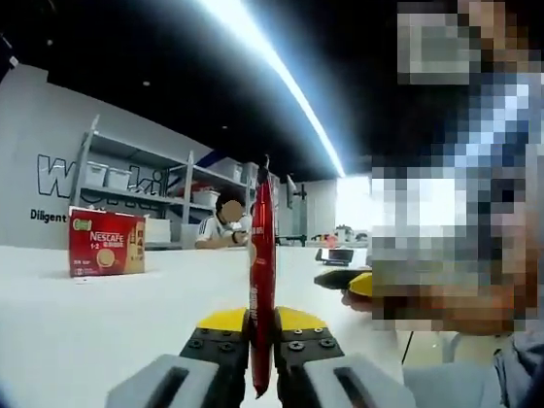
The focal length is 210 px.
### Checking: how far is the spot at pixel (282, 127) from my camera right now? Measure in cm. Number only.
350.4

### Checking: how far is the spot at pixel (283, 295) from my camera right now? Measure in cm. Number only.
42.2

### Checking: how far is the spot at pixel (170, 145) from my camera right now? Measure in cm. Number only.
304.3

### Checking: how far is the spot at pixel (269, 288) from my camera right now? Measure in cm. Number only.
9.9

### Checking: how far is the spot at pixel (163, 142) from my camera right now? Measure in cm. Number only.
291.2

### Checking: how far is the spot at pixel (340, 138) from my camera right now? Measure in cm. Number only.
382.0

